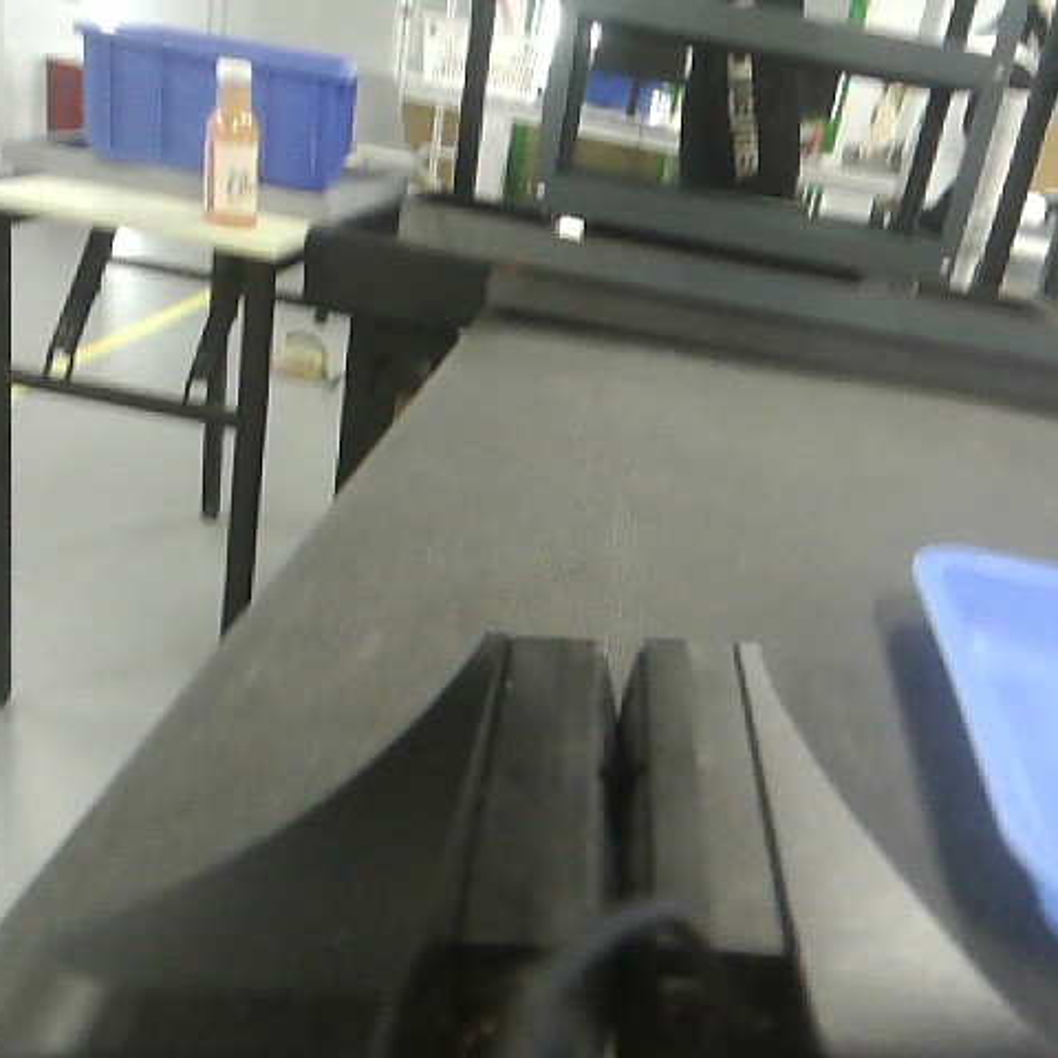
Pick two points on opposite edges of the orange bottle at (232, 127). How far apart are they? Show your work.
True size ≈ 18.5 cm
Edge pixels: (232, 60), (232, 225)
Size in pixels = 225 - 60 = 165 px
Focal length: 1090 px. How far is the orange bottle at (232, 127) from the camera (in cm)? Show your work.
Depth = focal length * true size / size in pixels = 1090 * 18.5 / 165 = 122.2 cm
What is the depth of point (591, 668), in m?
0.108
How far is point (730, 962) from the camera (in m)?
0.072
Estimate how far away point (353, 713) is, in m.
0.377
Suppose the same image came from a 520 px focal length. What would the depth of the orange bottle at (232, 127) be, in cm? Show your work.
Depth = focal length * true size / size in pixels = 520 * 18.5 / 165 = 58.3 cm
